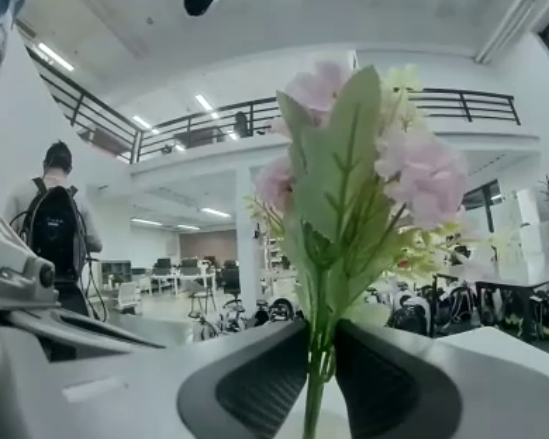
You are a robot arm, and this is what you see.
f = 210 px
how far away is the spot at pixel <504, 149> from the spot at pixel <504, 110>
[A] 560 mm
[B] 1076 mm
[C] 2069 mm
B
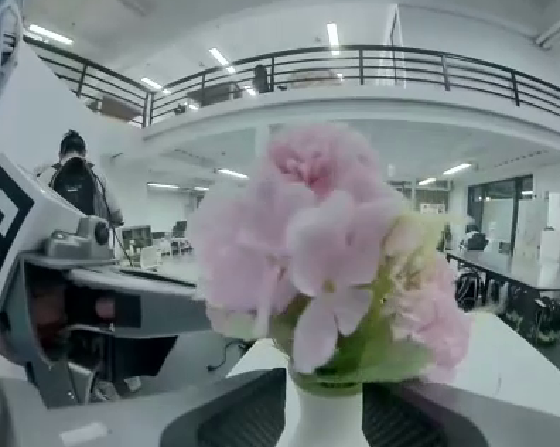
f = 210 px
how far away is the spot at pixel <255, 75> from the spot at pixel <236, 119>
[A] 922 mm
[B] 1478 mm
A
